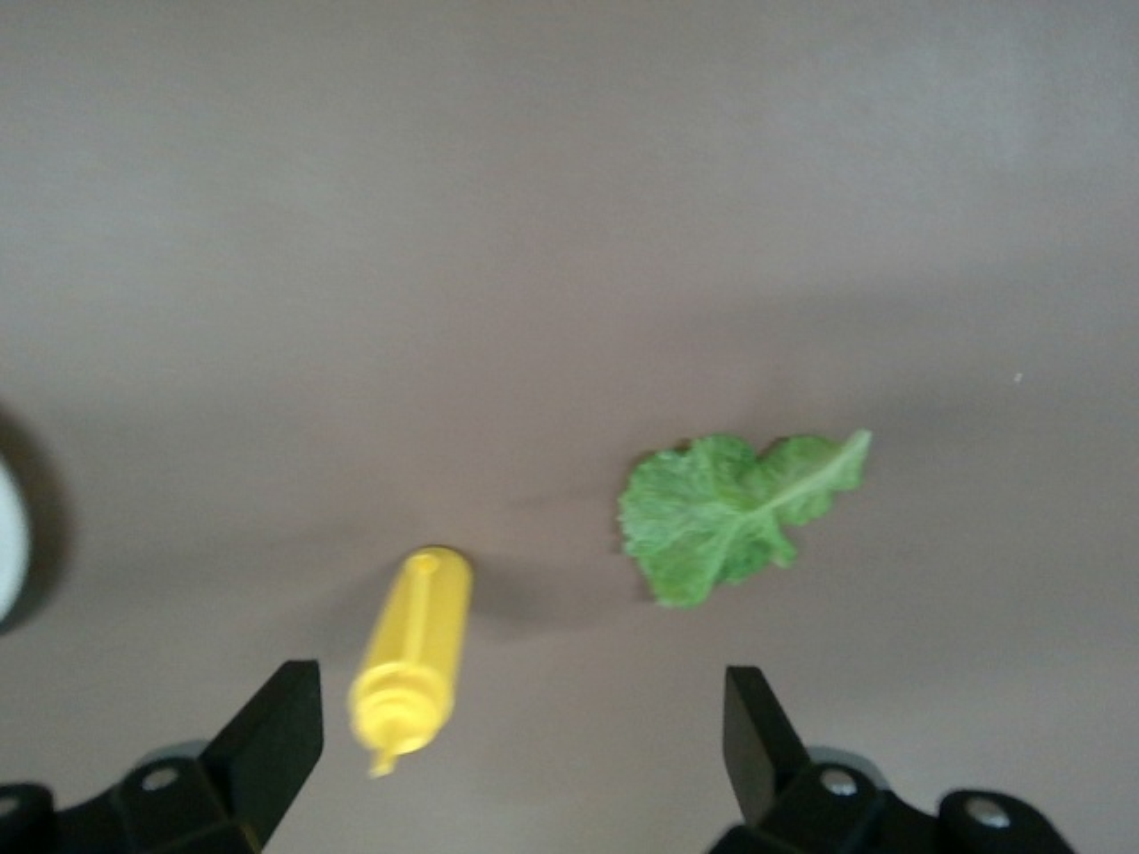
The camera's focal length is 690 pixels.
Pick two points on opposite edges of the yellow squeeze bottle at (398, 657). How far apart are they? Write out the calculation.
Real size ≈ 5.1 cm
Edges: (368, 645), (454, 679)
Size in the image = √((454 - 368)² + (679 - 645)²) = 92 px
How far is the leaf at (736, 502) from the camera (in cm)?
44.6
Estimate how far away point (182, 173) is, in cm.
39.6
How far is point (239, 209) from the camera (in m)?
0.403
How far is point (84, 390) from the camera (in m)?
0.423
